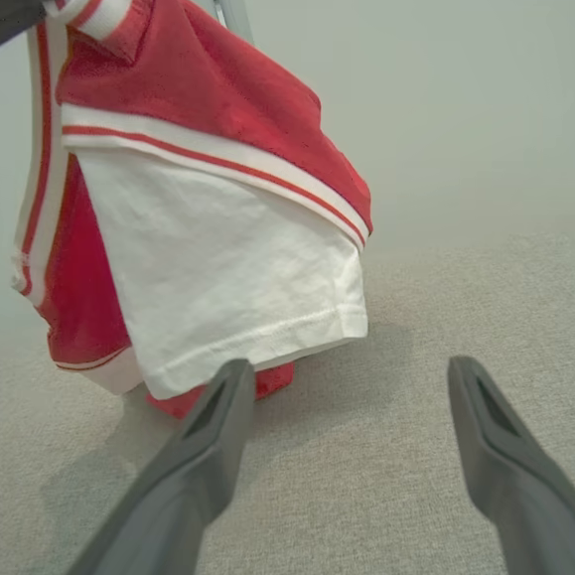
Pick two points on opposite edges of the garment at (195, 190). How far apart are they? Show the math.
Physical size ≈ 17.6 cm
Edges: (186, 393), (204, 13)
Size in pixels = sqrt((204 - 186)^2 + (393 - 13)^2) = 380 px
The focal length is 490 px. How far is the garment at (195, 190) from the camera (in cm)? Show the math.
Depth = focal length * physical size / size in pixels = 490 * 17.6 / 380 = 22.7 cm
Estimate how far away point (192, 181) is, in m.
0.225
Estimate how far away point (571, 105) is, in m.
0.731
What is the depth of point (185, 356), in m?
0.240
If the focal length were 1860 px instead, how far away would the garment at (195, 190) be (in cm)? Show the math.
Depth = focal length * physical size / size in pixels = 1860 * 17.6 / 380 = 86.1 cm
